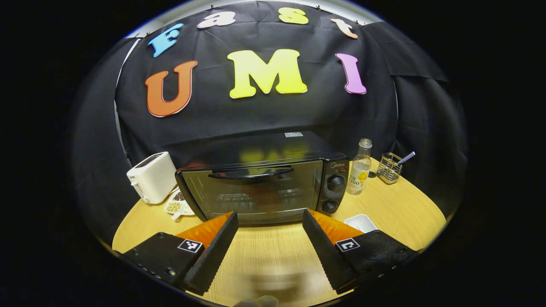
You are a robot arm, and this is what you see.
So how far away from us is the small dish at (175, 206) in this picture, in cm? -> That's 33cm.
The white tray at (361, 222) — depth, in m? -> It's about 0.22m away.
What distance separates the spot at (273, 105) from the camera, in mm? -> The spot at (273, 105) sits about 530mm away.
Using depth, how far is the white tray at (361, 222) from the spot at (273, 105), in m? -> 0.55m
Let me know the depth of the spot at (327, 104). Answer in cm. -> It's about 55cm away.
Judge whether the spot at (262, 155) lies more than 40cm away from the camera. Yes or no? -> no
